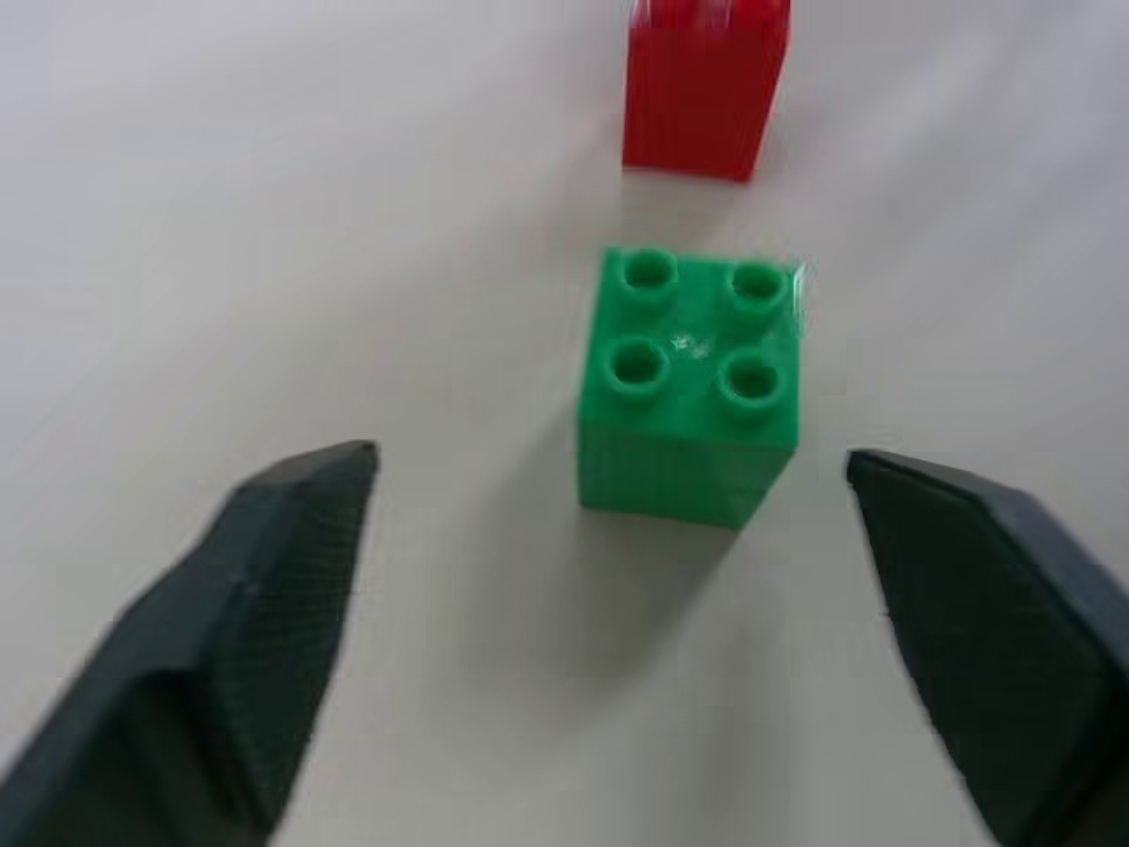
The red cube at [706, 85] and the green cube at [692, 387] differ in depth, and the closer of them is the green cube.
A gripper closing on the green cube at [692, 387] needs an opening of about three centimetres.
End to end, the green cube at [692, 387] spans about five centimetres.
